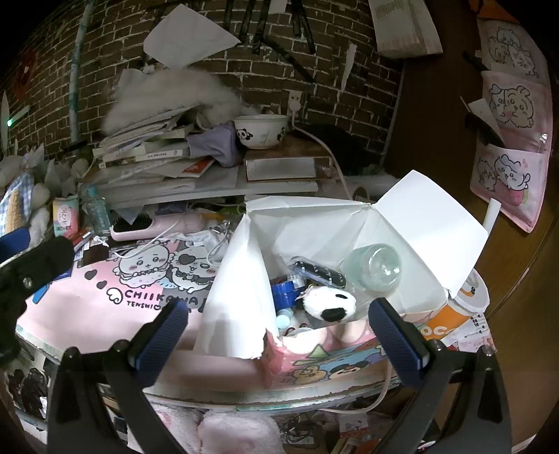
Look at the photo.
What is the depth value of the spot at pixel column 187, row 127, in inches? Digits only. 15.8
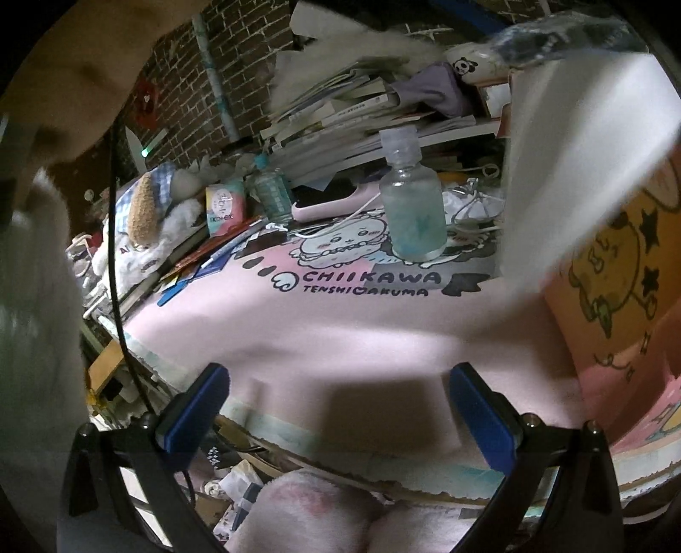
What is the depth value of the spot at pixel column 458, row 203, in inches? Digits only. 10.1
